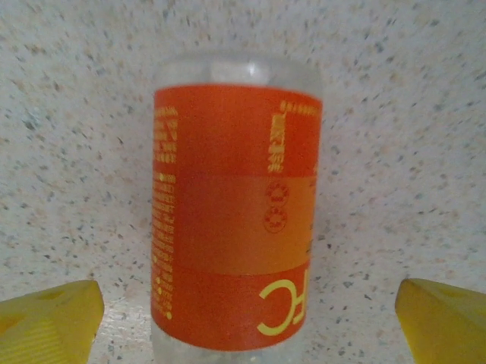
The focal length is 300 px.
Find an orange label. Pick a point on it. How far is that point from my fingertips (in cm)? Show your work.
Where the fingertips would meet: at (248, 295), depth ≈ 9.3 cm
Orange label: at (237, 147), depth ≈ 8.0 cm
Forward = object depth − fingertip depth = 8.0 − 9.3 = -1.3 cm
Right of the fingertips ≈ -0.3 cm
Down from the fingertips ≈ -4.5 cm
Total distance = √(forward² + right² + down²) = √((-1.3)² + (-0.3)² + (-4.5)²) = 4.7 cm
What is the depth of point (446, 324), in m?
0.073
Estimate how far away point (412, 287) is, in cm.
8.6
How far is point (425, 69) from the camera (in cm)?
13.9
